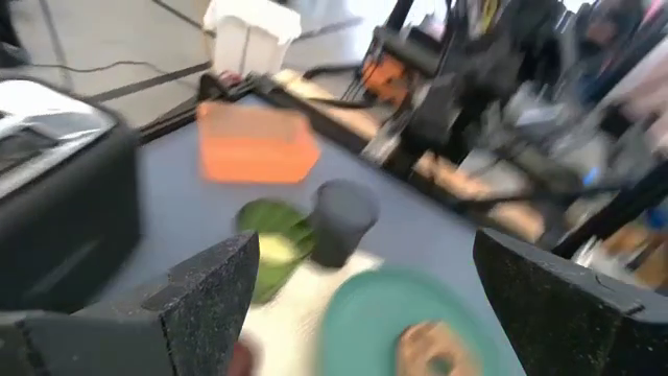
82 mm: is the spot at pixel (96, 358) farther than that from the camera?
nope
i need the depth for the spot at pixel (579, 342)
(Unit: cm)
about 7 cm
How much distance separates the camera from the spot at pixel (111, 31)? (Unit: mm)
about 2285 mm
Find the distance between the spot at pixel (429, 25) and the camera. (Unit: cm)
about 95 cm
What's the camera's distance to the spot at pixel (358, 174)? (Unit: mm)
about 680 mm
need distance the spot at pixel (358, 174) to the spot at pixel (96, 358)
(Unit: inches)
about 25 in
